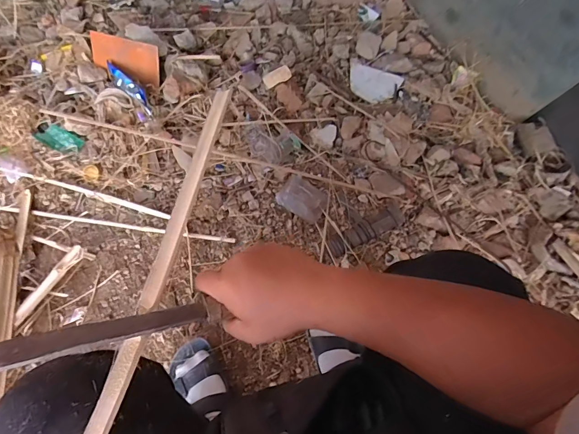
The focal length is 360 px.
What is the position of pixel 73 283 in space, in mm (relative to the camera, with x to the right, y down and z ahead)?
(-486, 149, 789)

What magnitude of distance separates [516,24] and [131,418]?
47.67 inches

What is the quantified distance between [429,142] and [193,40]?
74.4 centimetres

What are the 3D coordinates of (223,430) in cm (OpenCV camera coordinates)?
(-6.4, 20.5, 34.2)

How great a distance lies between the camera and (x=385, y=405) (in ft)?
1.213

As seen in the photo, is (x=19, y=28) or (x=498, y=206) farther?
(x=19, y=28)

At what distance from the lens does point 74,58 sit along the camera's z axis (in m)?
1.005

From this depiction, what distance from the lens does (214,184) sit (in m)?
0.916

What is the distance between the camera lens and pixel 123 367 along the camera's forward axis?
324 mm

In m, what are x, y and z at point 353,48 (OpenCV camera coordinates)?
(0.208, -0.551, 1.175)

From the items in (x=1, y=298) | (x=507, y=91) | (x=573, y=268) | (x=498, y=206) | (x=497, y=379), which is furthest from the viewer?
(x=507, y=91)

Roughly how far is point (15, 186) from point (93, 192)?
18.9cm

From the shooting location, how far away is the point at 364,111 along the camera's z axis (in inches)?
41.00

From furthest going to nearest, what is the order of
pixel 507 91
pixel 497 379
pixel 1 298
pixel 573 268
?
pixel 507 91 > pixel 573 268 > pixel 1 298 > pixel 497 379

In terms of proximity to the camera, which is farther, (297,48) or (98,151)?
(297,48)

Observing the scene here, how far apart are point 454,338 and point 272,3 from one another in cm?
124.3

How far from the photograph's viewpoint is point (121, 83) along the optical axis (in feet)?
3.074

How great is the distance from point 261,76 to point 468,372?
927 mm

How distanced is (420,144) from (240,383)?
0.746 meters

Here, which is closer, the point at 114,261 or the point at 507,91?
the point at 114,261

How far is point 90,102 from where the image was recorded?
3.052 feet

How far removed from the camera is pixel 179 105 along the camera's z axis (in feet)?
3.148

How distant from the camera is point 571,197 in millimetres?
904
